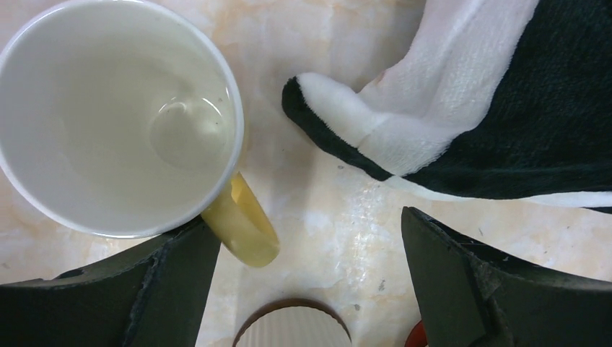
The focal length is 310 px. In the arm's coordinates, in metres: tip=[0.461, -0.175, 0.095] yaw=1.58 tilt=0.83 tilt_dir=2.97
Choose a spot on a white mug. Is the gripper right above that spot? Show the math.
White mug: at (122, 117)
Spot straight below the gripper: (291, 194)
Error right in the image ≈ -0.090 m
Error up in the image ≈ 0.047 m
Image right, in the arm's axes = (cos(yaw), sin(yaw)) = (cos(1.58), sin(1.58)) = (-0.009, 1.000)
Image up, in the arm's axes = (-sin(yaw), cos(yaw)) = (-1.000, -0.009)
Move = error right × image right + error up × image up = -0.090 × (-0.009, 1.000) + 0.047 × (-1.000, -0.009) = (-0.046, -0.090) m
Goal = tip + move = (0.461, -0.175) + (-0.046, -0.090) = (0.415, -0.265) m
Distance to move = √((-0.046)² + (-0.090)²) = 0.101 m
Lined up (within 0.02 m)? 0.101 ≥ 0.02, so no
